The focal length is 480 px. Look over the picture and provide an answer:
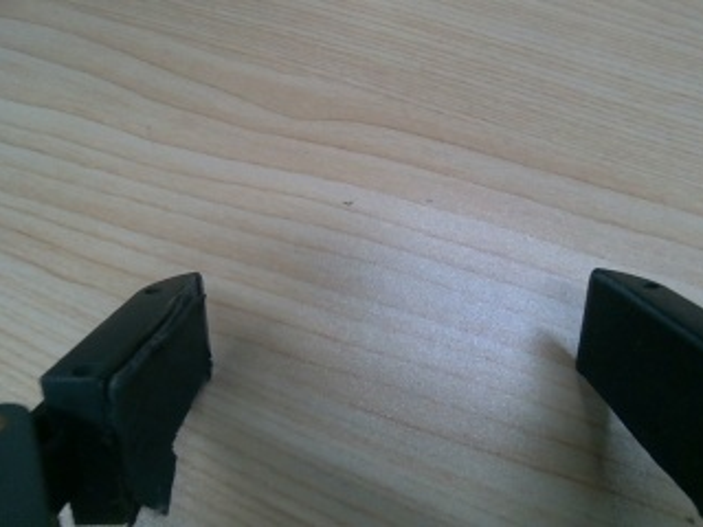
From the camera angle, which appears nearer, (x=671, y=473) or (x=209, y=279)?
(x=671, y=473)

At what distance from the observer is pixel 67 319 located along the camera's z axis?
0.11 metres

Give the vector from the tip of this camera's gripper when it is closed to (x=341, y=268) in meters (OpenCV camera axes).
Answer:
(-0.012, -0.005, 0.002)

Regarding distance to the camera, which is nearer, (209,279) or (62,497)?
(62,497)

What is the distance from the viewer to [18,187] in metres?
0.13

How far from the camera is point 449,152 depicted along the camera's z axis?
13.1 cm

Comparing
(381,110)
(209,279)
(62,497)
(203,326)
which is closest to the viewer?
(62,497)

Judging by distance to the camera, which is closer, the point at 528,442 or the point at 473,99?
the point at 528,442

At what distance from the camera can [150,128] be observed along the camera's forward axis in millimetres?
137

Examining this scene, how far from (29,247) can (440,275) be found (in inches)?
3.99

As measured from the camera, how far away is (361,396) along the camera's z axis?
0.10m

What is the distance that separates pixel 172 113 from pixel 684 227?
0.14m

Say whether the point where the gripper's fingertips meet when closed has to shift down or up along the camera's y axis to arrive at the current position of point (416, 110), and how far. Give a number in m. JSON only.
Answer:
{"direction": "up", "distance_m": 0.051}

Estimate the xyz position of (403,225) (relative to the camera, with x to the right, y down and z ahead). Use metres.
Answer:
(0.013, -0.010, 0.120)

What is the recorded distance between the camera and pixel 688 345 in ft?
0.21

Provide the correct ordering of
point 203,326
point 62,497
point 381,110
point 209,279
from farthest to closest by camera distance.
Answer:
point 381,110 > point 209,279 > point 203,326 > point 62,497

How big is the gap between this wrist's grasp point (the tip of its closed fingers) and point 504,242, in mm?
31

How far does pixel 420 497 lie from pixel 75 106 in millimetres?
141

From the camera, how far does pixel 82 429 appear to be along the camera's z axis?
0.06 m

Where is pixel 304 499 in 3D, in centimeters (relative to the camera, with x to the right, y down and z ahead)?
(-0.9, 4.5, 9.1)

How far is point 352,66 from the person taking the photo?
0.485ft

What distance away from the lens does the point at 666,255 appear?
11.5 cm

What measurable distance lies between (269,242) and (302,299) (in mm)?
18

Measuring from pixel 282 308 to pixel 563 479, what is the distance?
0.07m

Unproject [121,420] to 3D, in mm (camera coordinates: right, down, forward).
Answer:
(-28, 19, 59)

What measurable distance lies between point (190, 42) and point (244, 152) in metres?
0.05

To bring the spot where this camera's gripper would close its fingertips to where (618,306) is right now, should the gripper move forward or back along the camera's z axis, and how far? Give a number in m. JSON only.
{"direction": "back", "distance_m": 0.036}
